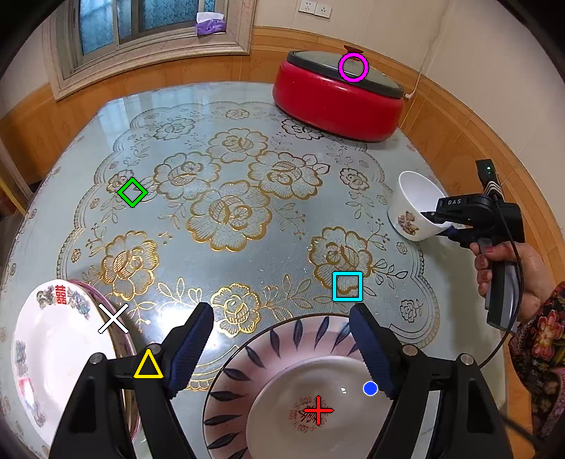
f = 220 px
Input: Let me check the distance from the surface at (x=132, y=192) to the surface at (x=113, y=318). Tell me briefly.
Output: Approximately 19.4 centimetres.
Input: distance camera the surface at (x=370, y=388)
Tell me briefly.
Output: About 13.7 centimetres.
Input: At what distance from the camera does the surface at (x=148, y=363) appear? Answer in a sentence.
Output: It's 6.3 centimetres away.
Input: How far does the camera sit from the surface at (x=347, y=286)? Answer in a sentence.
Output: I'd say 23.8 centimetres.
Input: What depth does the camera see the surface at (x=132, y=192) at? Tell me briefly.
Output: Maybe 25.9 centimetres.
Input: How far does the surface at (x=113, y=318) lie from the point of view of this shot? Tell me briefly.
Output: Maybe 14.8 centimetres.
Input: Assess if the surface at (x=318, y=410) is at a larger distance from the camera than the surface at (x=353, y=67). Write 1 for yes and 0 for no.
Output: 0
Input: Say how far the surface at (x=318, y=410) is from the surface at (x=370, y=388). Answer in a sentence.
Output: That's roughly 4.9 centimetres.
